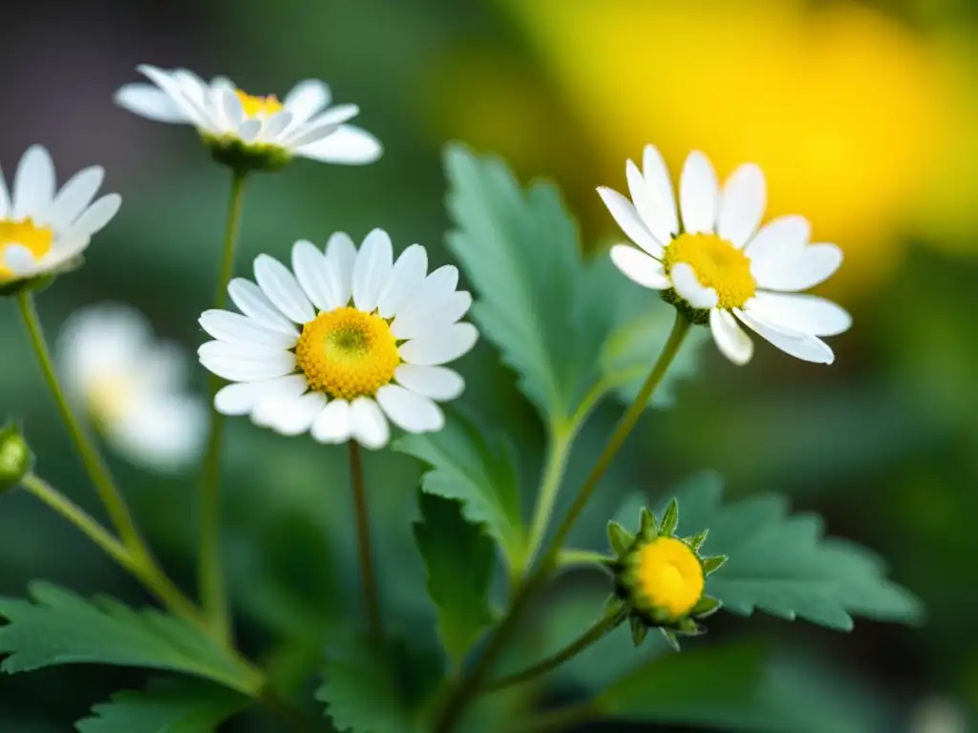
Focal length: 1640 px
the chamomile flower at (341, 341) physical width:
2.2 cm.
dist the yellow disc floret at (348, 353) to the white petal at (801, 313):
4.1 cm.
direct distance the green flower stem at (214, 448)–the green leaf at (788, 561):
5.4 cm.
